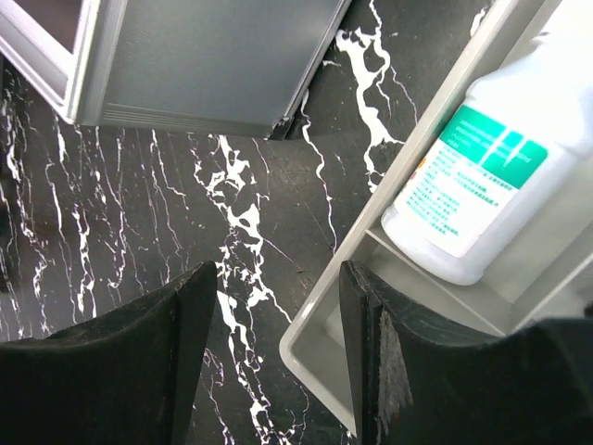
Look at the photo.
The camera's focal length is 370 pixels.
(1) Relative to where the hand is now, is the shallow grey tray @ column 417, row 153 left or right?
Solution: Pretty sure it's right.
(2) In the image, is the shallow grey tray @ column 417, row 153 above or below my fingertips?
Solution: The shallow grey tray @ column 417, row 153 appears above the fingertips in the image.
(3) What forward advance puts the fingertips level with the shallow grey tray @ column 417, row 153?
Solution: Something like 2.7 centimeters.
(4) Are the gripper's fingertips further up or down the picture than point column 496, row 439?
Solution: In the picture, the gripper's fingertips appear further up.
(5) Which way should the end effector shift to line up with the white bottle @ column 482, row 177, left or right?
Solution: Right, that's it.
